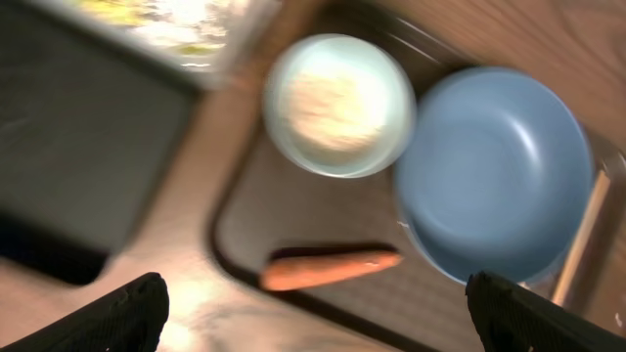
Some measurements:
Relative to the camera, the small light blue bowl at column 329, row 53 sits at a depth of 28 centimeters.
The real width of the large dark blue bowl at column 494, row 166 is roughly 18 centimeters.
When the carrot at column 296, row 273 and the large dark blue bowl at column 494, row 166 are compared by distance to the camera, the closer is the carrot.
